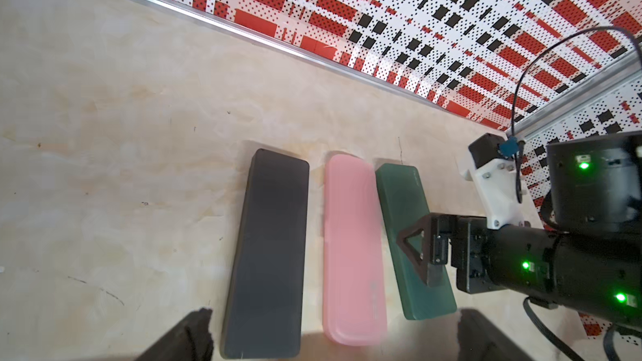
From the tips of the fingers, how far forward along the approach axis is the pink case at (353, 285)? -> 6.3 inches more.
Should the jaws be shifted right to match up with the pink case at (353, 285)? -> Yes
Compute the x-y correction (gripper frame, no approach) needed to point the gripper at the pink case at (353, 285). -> It's 1.0 inches to the right and 6.3 inches down in the gripper's frame.
